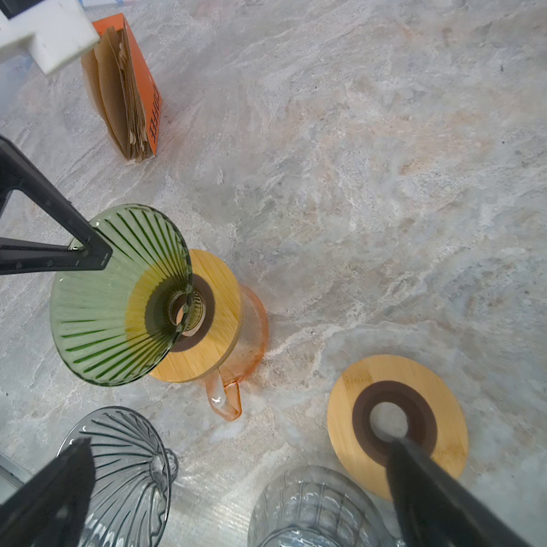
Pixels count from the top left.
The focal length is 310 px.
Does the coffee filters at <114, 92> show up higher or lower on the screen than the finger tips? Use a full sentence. In the photo, the coffee filters at <114, 92> appears higher than the finger tips.
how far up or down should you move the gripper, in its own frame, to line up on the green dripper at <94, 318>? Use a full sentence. In the gripper frame, the vertical correction needed to align with the green dripper at <94, 318> is 1 inch down.
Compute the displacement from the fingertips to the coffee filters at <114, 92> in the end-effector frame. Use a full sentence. In the tool frame, the coffee filters at <114, 92> are offset from the fingertips by 6 inches to the left, 4 inches up and 16 inches forward.
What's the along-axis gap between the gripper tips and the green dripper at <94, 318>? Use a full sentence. Only counting the approach direction, the green dripper at <94, 318> is forward of the fingertip plane by 4 inches.
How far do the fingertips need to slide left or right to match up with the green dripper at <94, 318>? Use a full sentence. The sideways correction needed to align the end effector with the green dripper at <94, 318> is 4 inches to the left.
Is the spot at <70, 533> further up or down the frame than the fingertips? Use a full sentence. In the frame, the spot at <70, 533> appears further down.
